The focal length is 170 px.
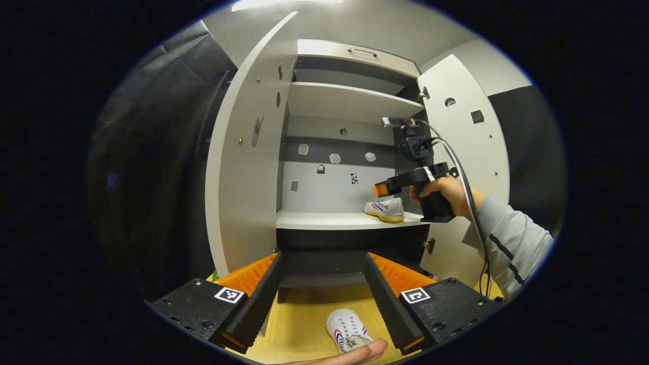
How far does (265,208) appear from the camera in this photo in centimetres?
26.6

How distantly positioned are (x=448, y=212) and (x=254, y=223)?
0.316 meters

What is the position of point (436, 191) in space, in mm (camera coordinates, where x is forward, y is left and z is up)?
(244, -207, -16)

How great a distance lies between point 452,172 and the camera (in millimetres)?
325

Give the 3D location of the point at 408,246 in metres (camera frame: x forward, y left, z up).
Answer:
(0.478, -0.303, -0.255)

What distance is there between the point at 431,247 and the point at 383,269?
1.266 feet

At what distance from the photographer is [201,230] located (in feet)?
1.917

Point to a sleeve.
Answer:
(512, 244)

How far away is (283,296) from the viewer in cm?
35.1

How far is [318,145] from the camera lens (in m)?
0.631

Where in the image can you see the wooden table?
[298, 324]

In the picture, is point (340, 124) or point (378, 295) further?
point (340, 124)

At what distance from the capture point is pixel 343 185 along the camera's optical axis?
2.120ft

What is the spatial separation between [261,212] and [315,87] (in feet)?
1.459

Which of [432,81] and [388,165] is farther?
[388,165]

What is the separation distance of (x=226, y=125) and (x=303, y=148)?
20.71 inches

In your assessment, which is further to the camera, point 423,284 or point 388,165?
point 388,165

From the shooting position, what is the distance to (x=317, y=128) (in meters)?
0.630

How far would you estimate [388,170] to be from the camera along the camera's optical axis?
0.664 meters
